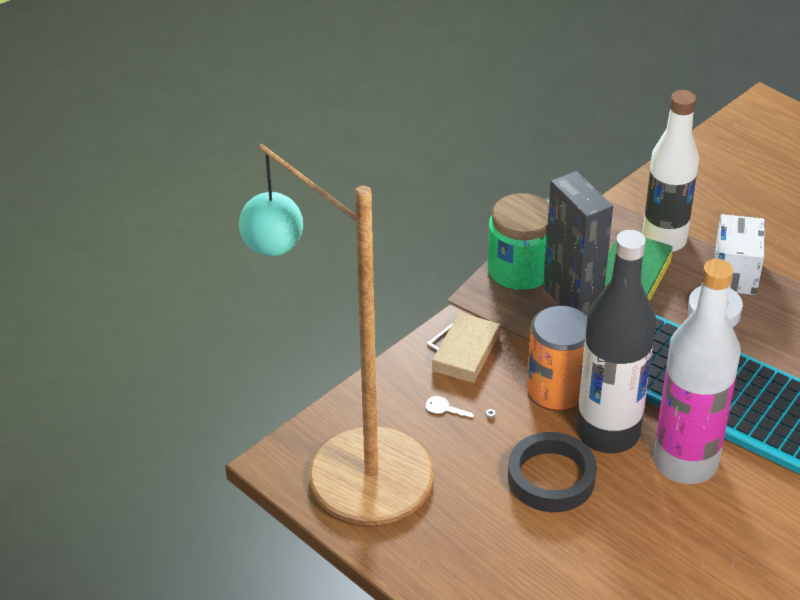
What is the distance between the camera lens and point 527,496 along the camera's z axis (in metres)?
1.860

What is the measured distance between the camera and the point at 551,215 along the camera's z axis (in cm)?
203.8

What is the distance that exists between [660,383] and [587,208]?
22.9 centimetres

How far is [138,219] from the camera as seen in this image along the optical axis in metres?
3.401

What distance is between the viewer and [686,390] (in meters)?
1.793

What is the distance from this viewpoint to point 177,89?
3729mm

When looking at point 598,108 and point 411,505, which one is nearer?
point 411,505

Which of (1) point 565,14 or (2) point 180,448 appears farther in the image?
(1) point 565,14

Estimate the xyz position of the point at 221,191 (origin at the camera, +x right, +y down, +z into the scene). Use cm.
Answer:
(-37.6, -22.9, 346.4)

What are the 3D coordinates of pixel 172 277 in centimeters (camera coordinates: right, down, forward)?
(-45.3, -4.5, 327.1)

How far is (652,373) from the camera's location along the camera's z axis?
199.4 cm

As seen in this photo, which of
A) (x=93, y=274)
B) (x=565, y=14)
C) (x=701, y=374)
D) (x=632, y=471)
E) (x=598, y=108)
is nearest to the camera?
(x=701, y=374)

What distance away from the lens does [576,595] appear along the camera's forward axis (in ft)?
5.838

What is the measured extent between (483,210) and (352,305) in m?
0.389

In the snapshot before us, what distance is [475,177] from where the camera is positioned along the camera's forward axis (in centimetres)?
349.2

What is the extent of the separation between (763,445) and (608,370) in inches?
8.84

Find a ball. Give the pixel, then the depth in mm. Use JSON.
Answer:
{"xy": [271, 224], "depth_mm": 1684}

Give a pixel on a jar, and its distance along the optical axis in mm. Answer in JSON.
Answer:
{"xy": [518, 241], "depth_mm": 2069}

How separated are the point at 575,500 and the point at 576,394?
0.154m
